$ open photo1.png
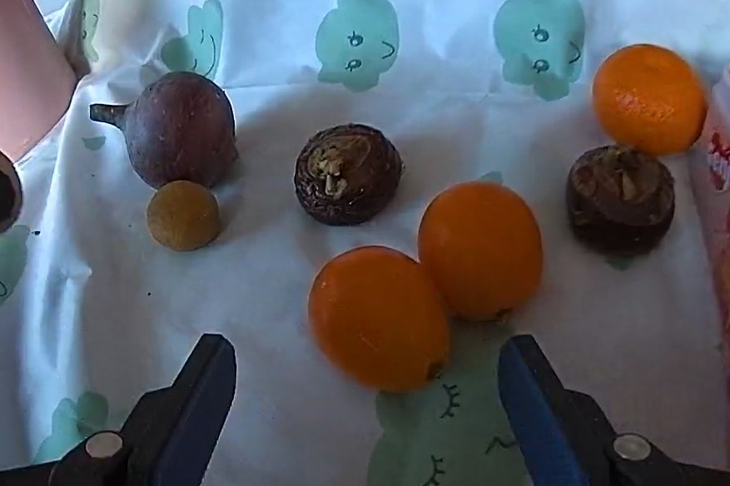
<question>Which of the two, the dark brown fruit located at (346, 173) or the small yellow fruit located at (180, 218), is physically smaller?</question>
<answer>the small yellow fruit</answer>
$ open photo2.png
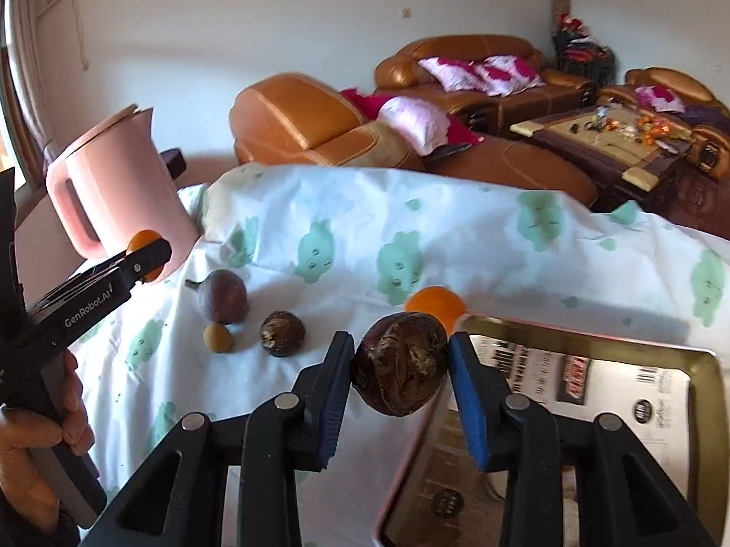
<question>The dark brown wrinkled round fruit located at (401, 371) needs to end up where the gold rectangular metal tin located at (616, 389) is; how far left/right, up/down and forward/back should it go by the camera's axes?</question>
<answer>right: 0.154 meters, down: 0.057 meters and forward: 0.074 meters</answer>
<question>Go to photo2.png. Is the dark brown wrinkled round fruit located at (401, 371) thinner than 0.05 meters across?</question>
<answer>yep</answer>
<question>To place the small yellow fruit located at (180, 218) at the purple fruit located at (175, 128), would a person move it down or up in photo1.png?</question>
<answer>up</answer>
